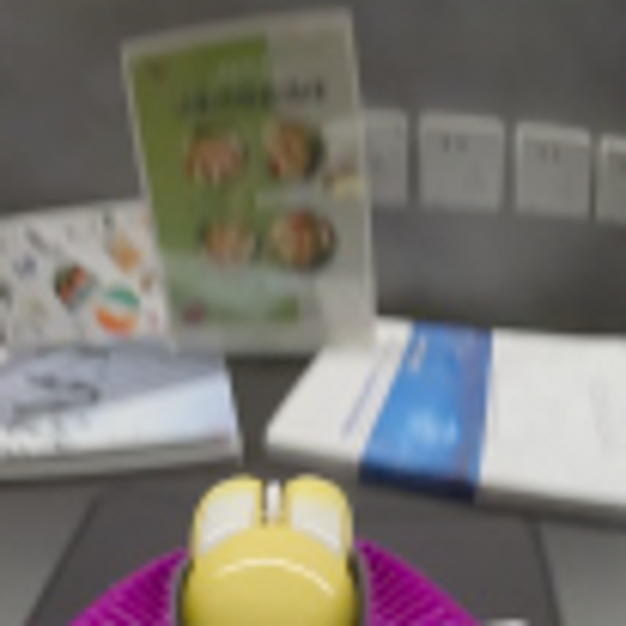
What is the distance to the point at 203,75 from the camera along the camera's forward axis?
0.438 meters

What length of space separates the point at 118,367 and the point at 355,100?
0.336m

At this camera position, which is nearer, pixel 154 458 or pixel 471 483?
pixel 471 483

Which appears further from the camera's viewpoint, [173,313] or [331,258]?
[173,313]

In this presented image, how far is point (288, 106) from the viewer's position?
0.442 meters

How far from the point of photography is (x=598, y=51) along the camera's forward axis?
1.501 ft

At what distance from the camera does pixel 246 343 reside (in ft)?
1.740

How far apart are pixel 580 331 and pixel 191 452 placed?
1.523 feet

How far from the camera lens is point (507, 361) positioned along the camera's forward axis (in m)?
0.470

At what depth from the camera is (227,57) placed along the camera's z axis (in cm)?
42.9

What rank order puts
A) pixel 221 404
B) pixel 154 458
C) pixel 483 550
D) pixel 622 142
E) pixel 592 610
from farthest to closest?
pixel 622 142 → pixel 221 404 → pixel 154 458 → pixel 483 550 → pixel 592 610

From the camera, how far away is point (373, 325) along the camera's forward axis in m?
0.513

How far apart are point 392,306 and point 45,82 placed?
18.64 inches

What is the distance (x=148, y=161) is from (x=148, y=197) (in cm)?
3.6

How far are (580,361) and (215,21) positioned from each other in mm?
493

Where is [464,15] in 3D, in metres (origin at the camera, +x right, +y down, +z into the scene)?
(0.161, -0.303, 0.463)

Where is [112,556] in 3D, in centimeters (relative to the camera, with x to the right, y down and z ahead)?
(-12.0, 14.8, 28.4)

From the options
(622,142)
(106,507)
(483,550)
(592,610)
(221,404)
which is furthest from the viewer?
(622,142)

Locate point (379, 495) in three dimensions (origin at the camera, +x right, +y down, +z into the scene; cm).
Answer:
(4.8, 12.5, 35.1)

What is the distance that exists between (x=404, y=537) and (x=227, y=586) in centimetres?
22.0

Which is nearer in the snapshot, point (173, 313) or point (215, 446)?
point (215, 446)

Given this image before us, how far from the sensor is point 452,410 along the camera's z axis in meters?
0.403

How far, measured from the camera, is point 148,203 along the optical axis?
0.491 metres
